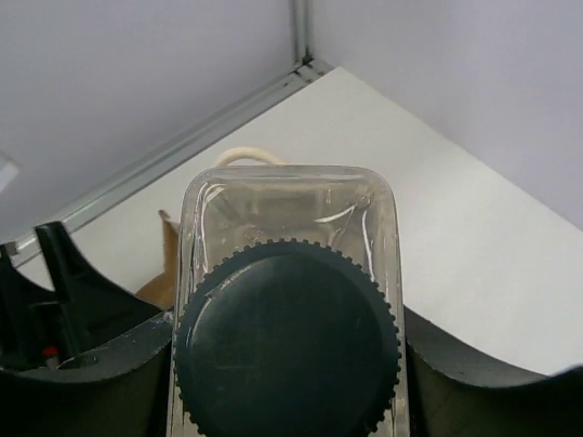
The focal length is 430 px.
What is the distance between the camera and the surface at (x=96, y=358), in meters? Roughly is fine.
0.08 meters
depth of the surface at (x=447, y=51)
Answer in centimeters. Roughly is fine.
56 centimeters
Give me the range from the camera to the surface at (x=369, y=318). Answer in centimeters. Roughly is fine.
6 centimeters
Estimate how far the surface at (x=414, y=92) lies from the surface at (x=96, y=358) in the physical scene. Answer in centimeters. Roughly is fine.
66 centimeters
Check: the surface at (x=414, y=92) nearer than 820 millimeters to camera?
yes
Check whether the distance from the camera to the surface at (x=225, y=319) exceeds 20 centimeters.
no
